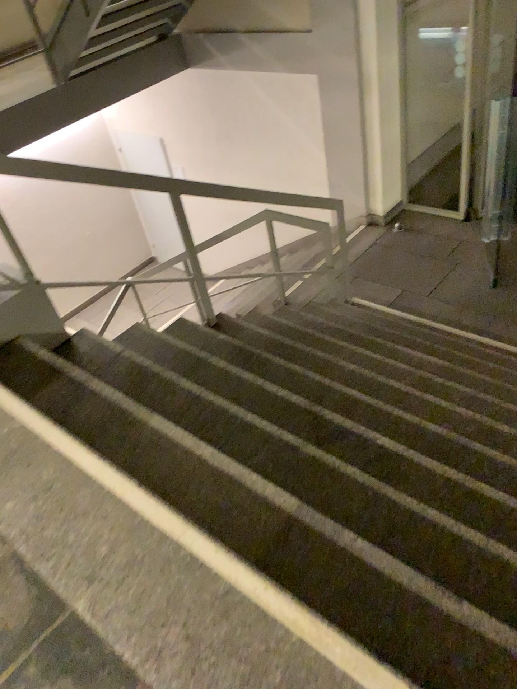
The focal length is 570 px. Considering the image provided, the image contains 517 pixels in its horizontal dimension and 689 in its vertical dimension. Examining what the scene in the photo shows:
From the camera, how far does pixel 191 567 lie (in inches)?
54.6

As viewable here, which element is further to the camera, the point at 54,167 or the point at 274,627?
the point at 54,167

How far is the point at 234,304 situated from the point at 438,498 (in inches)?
103

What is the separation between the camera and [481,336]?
4047mm

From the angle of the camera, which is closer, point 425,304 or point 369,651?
point 369,651

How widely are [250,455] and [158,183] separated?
1.50 meters

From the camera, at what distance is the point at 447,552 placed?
1.64 m

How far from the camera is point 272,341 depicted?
10.5ft

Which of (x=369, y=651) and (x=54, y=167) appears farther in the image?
(x=54, y=167)

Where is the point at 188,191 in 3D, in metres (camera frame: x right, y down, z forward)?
(-0.35, -0.74, 2.90)

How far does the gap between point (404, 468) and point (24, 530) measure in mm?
1281

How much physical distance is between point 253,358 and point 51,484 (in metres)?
1.39

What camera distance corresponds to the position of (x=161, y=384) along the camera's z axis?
241cm

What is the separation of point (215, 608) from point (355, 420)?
48.2 inches

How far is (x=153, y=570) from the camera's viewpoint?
1399 millimetres

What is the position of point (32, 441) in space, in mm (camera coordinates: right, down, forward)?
(-719, 334, 1828)

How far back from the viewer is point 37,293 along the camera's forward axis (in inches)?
104

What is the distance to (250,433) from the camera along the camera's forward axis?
2.14m

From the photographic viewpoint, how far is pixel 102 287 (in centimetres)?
284

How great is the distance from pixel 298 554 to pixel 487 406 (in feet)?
5.18

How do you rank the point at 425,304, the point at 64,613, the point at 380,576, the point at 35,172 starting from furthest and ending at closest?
the point at 425,304, the point at 35,172, the point at 380,576, the point at 64,613

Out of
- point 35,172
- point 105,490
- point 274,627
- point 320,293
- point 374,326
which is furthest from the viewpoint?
point 320,293

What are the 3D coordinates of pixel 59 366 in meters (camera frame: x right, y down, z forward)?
(-0.82, 0.12, 2.37)
